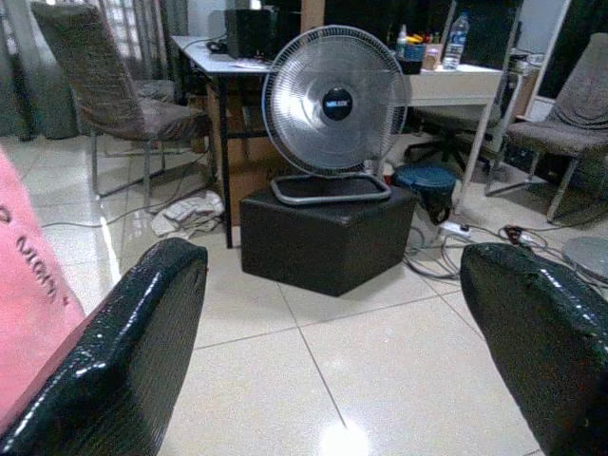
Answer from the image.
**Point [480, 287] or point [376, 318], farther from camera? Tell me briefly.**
Comparing how far point [480, 287] and point [376, 318] are from the camera, the farther is point [376, 318].

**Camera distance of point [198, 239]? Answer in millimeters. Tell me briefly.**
Point [198, 239] sits 1557 millimeters from the camera.

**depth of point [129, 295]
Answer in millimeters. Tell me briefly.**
The camera sees point [129, 295] at a depth of 68 millimeters.

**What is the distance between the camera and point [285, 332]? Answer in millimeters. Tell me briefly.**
Looking through the camera, point [285, 332] is about 1158 millimeters away.

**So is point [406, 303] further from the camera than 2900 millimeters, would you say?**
No

